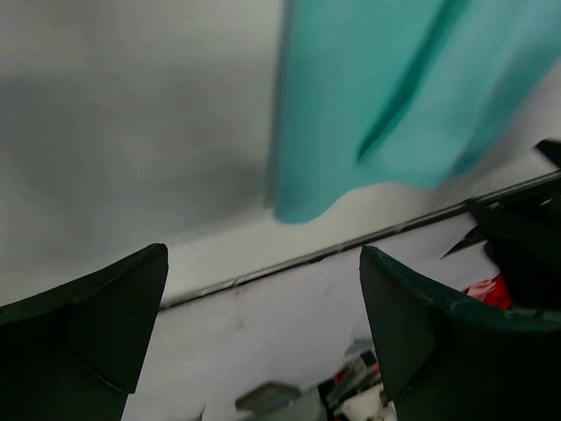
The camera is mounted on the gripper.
Along the optical axis, the point at (553,315) is offset behind the point at (60,372) by 13.8 centimetres.
The estimated depth of the point at (535,168) from the camera is 37.0 centimetres.
The Euclidean distance from the point at (261,90) to the point at (60,372) measures 12.8 centimetres.
